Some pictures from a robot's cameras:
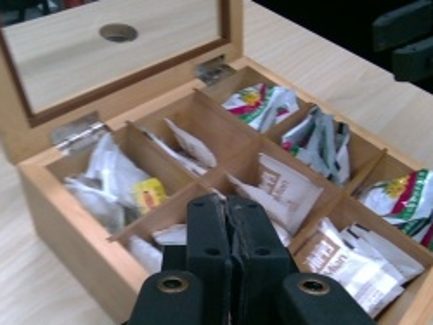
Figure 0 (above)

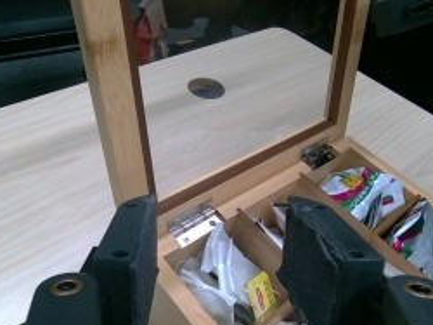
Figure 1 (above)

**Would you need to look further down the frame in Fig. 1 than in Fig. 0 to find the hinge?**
Yes

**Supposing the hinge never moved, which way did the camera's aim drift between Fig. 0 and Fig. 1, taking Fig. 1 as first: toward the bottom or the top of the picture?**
The bottom

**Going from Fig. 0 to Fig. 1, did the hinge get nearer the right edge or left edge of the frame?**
Right edge

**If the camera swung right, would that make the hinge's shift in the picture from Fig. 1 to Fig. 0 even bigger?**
Yes

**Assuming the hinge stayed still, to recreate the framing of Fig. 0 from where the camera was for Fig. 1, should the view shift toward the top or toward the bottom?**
Toward the bottom

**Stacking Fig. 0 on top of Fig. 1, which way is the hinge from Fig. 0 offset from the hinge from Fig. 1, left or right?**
Left

